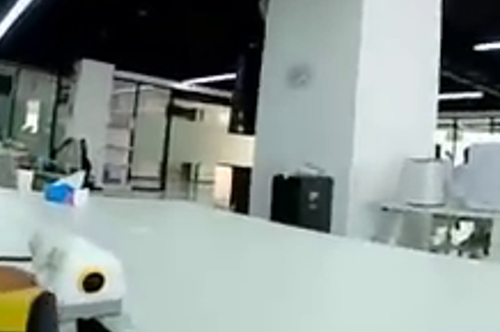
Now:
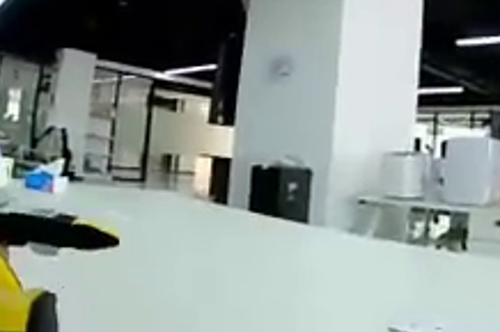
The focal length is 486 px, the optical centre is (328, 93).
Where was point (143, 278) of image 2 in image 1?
[164, 290]
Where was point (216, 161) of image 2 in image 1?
[236, 170]
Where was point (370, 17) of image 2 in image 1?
[389, 23]
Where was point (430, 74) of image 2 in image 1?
[449, 80]
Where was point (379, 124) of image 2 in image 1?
[399, 131]
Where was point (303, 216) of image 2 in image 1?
[325, 225]
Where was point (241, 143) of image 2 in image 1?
[262, 152]
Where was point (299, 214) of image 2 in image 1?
[320, 223]
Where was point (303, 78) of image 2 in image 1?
[323, 86]
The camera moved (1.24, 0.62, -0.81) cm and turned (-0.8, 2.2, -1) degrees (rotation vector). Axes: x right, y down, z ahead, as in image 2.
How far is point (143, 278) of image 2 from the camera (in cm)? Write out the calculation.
Match in image 1: (164, 290)
Lens distortion: too large to triangulate
Depth by eye ~ 70.9 cm
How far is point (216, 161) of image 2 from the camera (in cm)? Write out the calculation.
Match in image 1: (236, 170)
Lens distortion: small
Without the rotation = (236, 170) rotated by (0.8, -2.2, 1) degrees = (215, 162)
Disparity in x = 215 - 216 = -1 px, too small to triangulate
Depth by eye ~ 426.5 cm
